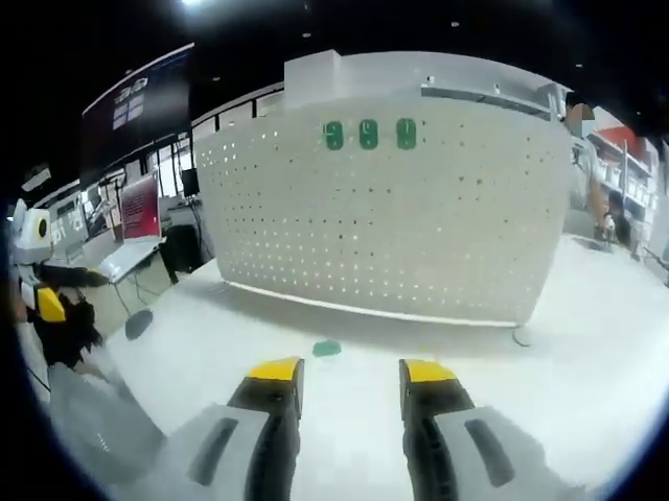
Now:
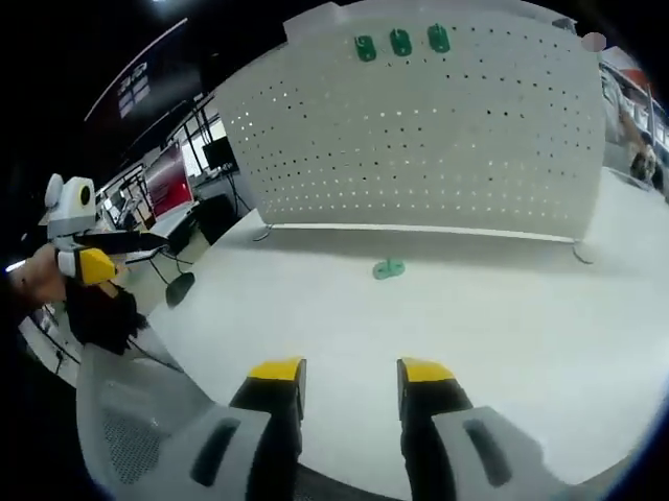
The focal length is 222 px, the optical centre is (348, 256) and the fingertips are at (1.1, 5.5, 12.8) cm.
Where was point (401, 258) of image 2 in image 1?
[339, 340]
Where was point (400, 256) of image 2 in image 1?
[340, 338]
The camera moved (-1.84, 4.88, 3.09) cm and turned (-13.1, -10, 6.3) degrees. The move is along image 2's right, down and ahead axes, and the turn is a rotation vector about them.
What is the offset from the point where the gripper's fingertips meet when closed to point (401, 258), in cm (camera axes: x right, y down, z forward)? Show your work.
Same point in image 1: (339, 340)
Lens distortion: too large to triangulate
Depth: about 33.3 cm
Right of the camera: about 8.1 cm
Down from the camera: about 0.3 cm
Offset = (right, down, depth) - fingertips = (8.1, 0.3, 33.3) - (1.1, 5.5, 12.8) = (7.0, -5.2, 20.5) cm
Between the fingers? no
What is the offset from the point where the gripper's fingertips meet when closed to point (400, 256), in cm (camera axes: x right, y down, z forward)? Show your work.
Same point in image 1: (340, 338)
Lens distortion: too large to triangulate
Depth: about 33.9 cm
Right of the camera: about 8.2 cm
Down from the camera: about -0.1 cm
Offset = (right, down, depth) - fingertips = (8.2, -0.1, 33.9) - (1.1, 5.5, 12.8) = (7.1, -5.6, 21.1) cm
Between the fingers? no
